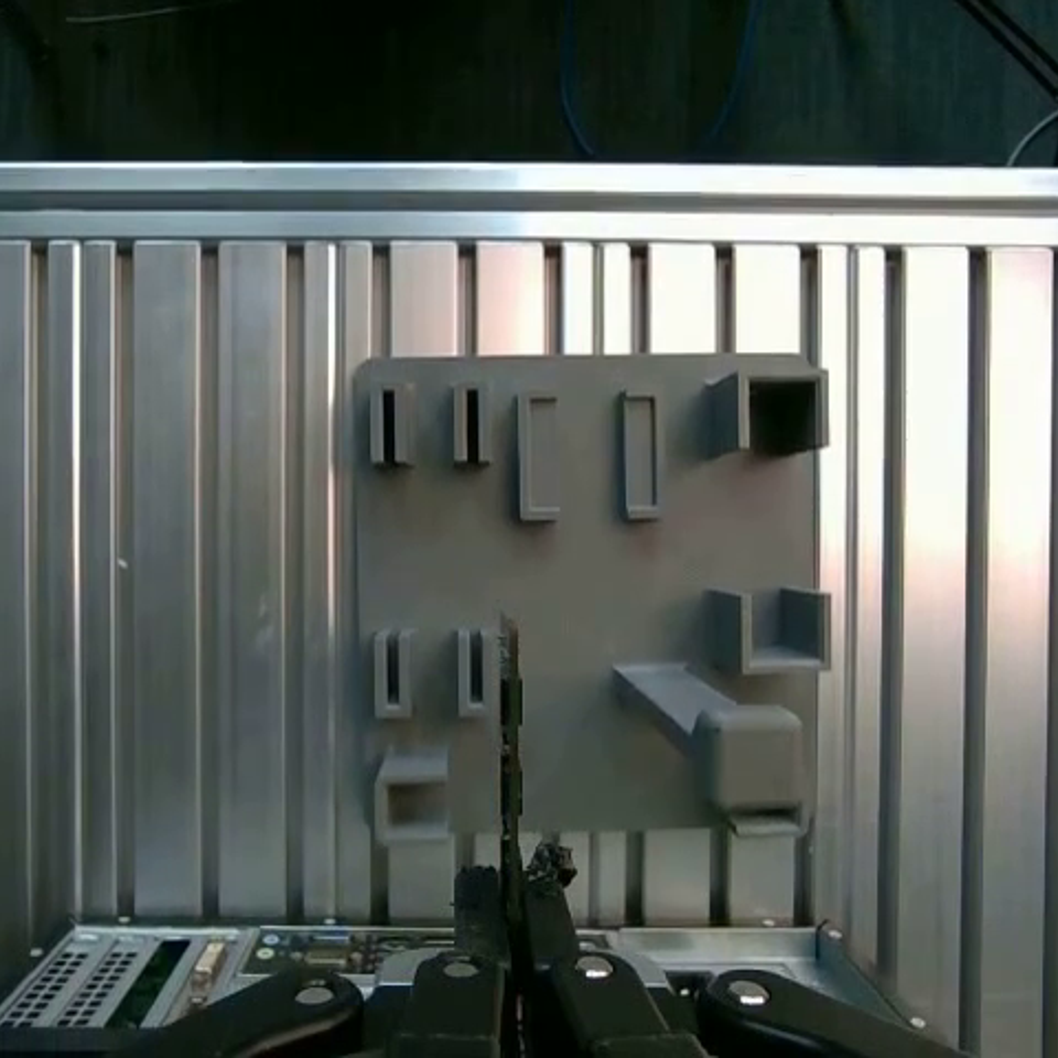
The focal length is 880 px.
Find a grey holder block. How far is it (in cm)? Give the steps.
Location: (765, 633)
Edge pixels: (708, 631), (829, 631)
Span in pixels = 829 − 708 = 121 px
True span ≈ 5.1 cm
Depth = focal length × true span ÷ span in pixels = 880 × 5.1 ÷ 121 = 37.1 cm
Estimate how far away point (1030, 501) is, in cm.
40.2
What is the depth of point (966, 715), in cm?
40.6
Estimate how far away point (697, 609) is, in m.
0.396
